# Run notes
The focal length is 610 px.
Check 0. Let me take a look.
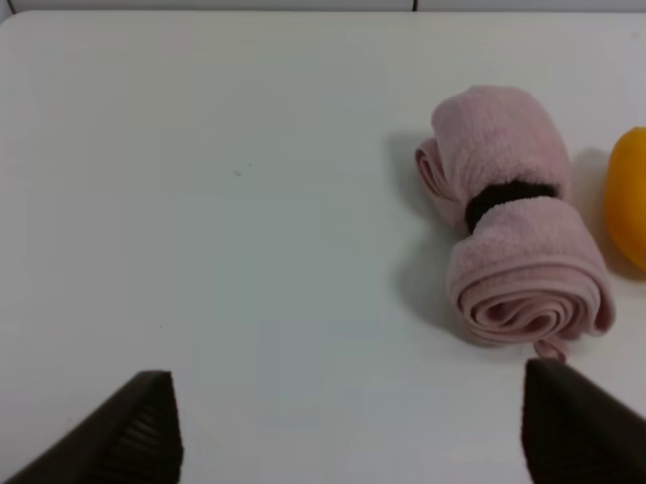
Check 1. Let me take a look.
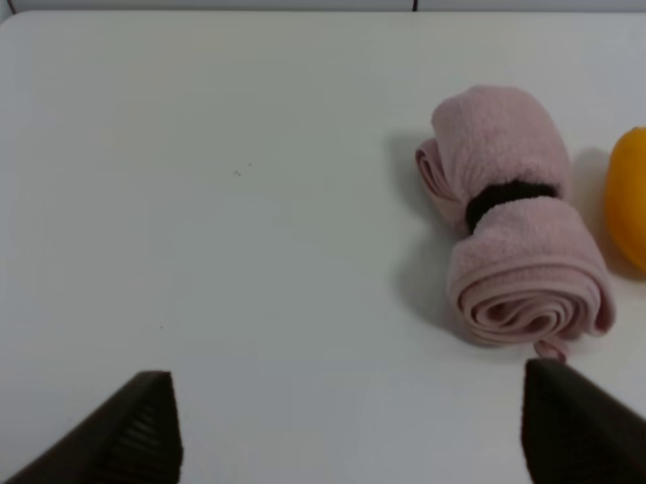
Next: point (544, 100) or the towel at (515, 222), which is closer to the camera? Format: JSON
{"value": "towel at (515, 222)"}
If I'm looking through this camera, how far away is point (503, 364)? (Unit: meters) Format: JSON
{"value_m": 0.394}
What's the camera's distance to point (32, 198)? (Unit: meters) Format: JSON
{"value_m": 0.481}
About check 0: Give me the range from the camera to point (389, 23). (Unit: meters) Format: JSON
{"value_m": 0.592}
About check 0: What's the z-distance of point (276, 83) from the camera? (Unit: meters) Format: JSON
{"value_m": 0.548}
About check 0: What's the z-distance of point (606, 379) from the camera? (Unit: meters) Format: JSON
{"value_m": 0.387}
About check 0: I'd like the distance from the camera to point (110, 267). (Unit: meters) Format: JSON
{"value_m": 0.441}
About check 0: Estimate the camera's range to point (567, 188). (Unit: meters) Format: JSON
{"value_m": 0.422}
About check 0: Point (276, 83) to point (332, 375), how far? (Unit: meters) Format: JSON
{"value_m": 0.280}
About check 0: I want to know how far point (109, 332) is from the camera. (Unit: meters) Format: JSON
{"value_m": 0.410}
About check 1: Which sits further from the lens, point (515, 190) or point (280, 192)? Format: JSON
{"value": "point (280, 192)"}
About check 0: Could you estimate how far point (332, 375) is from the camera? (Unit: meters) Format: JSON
{"value_m": 0.388}
